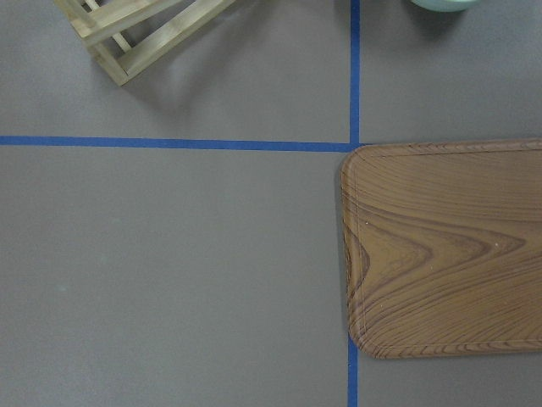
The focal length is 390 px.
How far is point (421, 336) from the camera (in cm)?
39.2
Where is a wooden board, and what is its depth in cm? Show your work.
Location: (443, 218)
Edge pixels: (440, 144), (449, 355)
Size in pixels = √((449 - 440)² + (355 - 144)²) = 211 px
Real size ≈ 21.2 cm
Depth = focal length · real size / size in pixels = 390 · 21.2 / 211 = 39.2 cm
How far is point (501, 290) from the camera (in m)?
0.396
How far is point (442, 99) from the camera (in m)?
0.426
